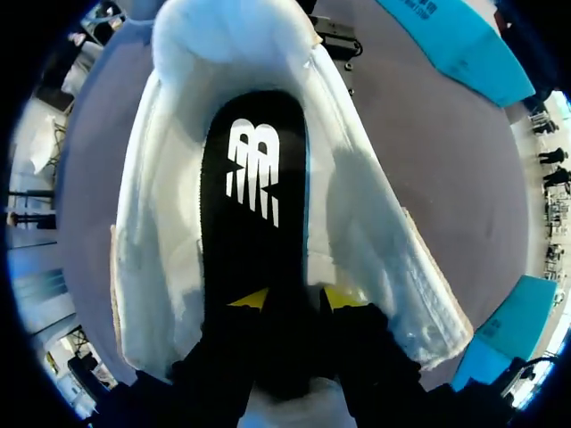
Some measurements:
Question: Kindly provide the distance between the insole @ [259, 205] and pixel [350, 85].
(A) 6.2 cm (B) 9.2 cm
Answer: B

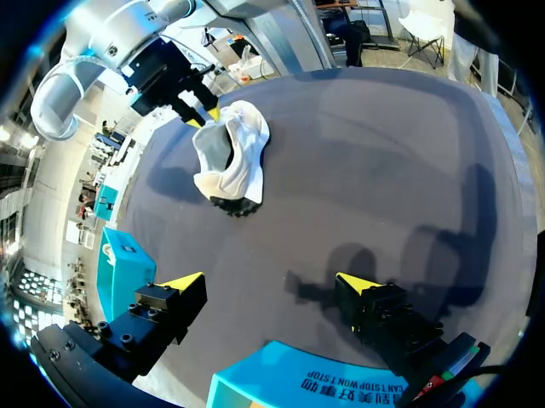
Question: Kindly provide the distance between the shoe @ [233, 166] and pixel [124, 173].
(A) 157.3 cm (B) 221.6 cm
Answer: A

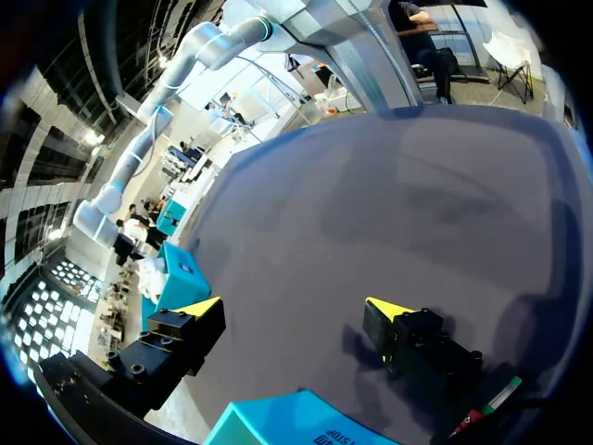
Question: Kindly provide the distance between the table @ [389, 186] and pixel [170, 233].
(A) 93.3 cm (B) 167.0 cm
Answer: B

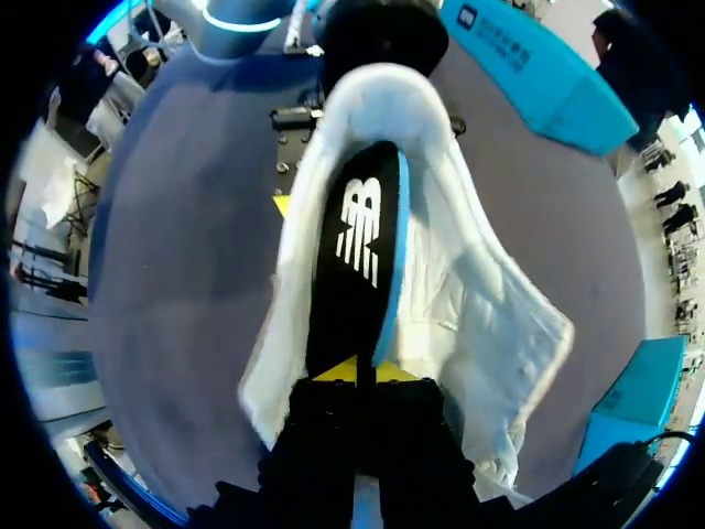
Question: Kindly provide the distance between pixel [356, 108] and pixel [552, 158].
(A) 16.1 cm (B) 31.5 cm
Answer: B

